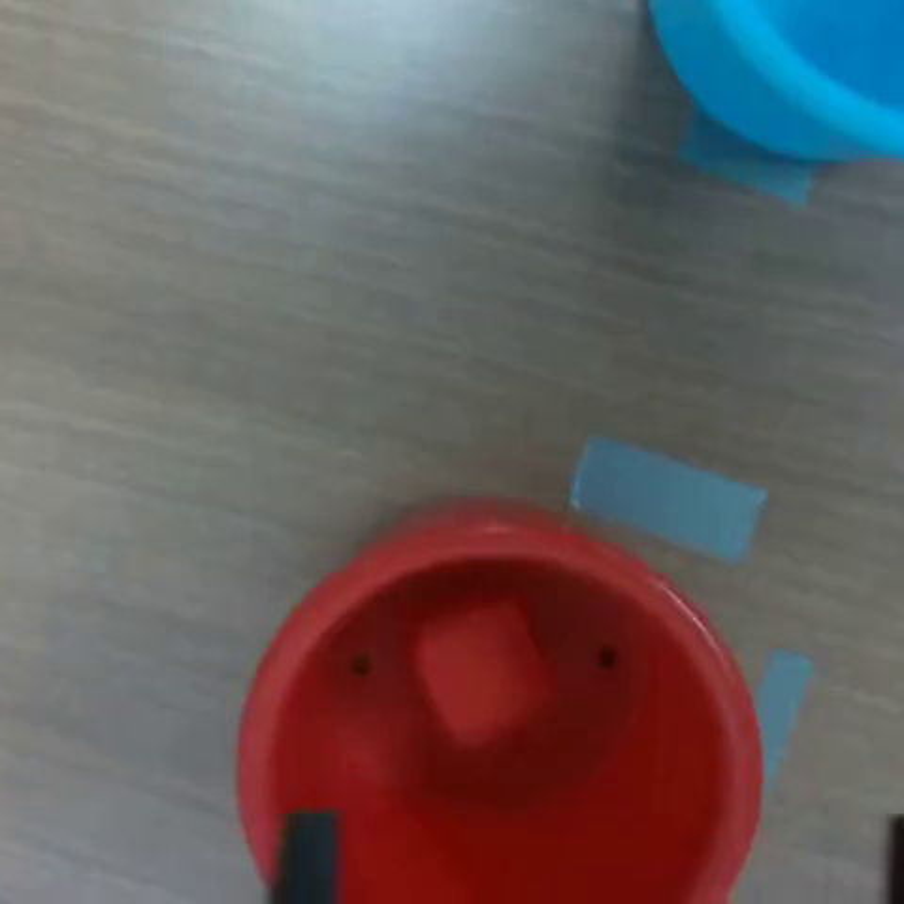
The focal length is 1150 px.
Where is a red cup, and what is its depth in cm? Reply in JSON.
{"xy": [339, 754], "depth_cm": 27.0}
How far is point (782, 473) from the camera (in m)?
0.273
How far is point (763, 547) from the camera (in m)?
0.275
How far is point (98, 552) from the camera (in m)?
0.286
